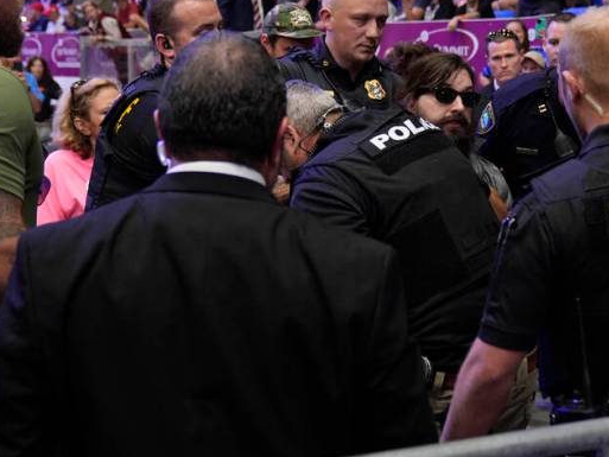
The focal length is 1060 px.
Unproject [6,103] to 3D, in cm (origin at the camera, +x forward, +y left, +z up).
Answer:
(249, 68, 29)

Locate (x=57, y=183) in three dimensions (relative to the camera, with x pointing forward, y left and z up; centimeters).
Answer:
(497, 112, 21)

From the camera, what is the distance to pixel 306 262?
181 centimetres

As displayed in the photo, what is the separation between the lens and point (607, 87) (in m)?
2.42

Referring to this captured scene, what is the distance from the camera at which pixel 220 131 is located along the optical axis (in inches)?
72.5

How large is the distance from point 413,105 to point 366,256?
71.7 inches

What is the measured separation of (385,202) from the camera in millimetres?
2884

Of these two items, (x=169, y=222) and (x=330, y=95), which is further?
(x=330, y=95)

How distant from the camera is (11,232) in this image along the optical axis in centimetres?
245

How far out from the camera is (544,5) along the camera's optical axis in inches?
425

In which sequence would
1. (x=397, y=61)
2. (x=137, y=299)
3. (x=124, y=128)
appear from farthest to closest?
(x=397, y=61)
(x=124, y=128)
(x=137, y=299)

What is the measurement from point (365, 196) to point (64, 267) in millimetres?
1219

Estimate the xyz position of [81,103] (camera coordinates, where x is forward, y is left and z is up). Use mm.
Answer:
(5129, 1050, 592)

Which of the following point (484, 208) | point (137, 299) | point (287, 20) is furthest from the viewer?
point (287, 20)

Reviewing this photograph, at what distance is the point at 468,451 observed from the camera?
5.71 ft

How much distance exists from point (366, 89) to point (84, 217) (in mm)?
2871

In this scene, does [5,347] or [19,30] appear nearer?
[5,347]

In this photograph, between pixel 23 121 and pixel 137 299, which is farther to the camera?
pixel 23 121

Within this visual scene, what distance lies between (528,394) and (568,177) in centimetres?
104

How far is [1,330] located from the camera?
6.10ft

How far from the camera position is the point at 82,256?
5.95ft

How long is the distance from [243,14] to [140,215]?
10014 millimetres

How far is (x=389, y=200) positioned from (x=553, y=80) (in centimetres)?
211
